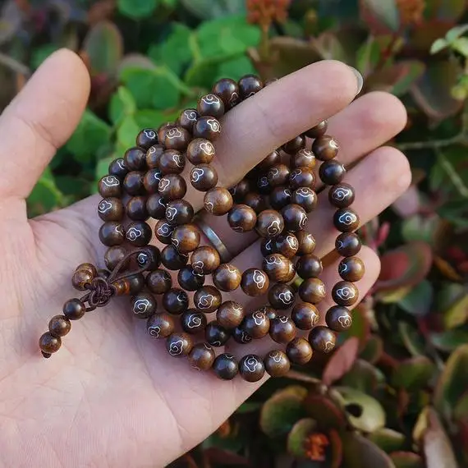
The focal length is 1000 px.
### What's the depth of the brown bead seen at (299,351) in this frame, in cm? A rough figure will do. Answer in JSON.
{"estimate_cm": 28}

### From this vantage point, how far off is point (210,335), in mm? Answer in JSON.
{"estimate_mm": 286}

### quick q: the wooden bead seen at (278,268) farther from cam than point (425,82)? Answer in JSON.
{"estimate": false}

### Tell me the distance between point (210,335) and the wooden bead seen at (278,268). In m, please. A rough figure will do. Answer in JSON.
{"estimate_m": 0.03}

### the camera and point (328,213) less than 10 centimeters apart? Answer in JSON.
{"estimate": false}

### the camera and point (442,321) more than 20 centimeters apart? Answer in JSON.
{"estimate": true}

